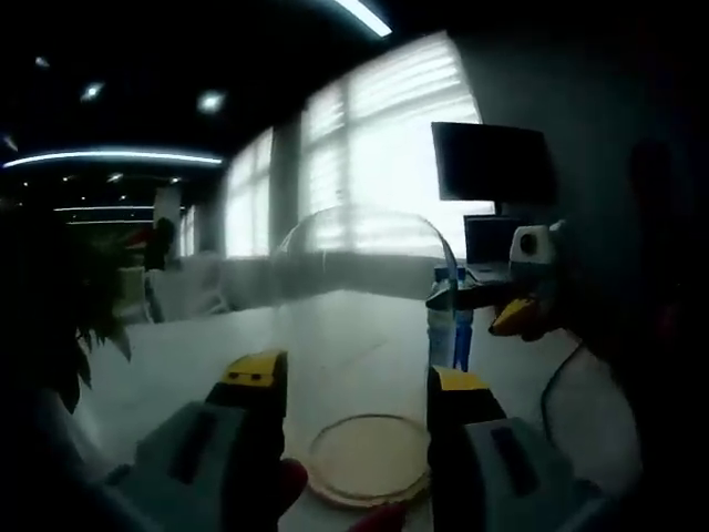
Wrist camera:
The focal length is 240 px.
Input: In this picture, how far from the camera is the spot at [334, 183]? Roughly is fine.
Output: The camera is 2.0m from the spot at [334, 183].
Input: How far from the camera would you say the spot at [204, 185] is? Roughly is fine.
Output: Looks like 3.8m.
Input: Work out whether the spot at [259, 310] or the spot at [363, 191] is the more distant one.
Output: The spot at [363, 191] is farther.
Input: what is distance of the spot at [228, 205] to the camera
Roughly is fine.
Output: I'd estimate 3.3m.
Input: Let me check the distance from the spot at [259, 310] to the spot at [390, 140]. Roughly is fine.
Output: Looks like 1.5m.
Input: How far into the scene is the spot at [390, 140], counting from the camera? Roughly is fine.
Output: The depth is 1.6m.
Input: What's the length of the vector from the spot at [361, 140] to the spot at [363, 191]? Roughly is fine.
Output: Roughly 0.5m.
